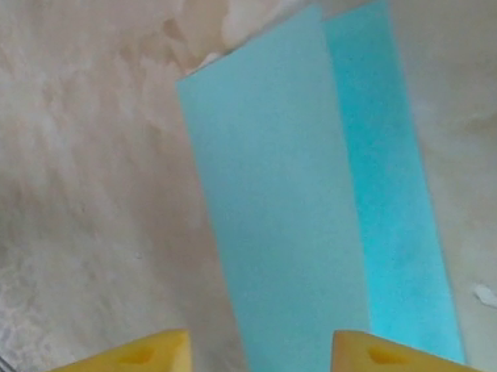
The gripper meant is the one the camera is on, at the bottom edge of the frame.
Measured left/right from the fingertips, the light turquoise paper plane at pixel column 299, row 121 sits 12 mm right.
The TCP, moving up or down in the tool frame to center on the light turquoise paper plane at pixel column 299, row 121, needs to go 12 mm up.
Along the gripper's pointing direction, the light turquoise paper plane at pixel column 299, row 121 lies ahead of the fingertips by 84 mm.
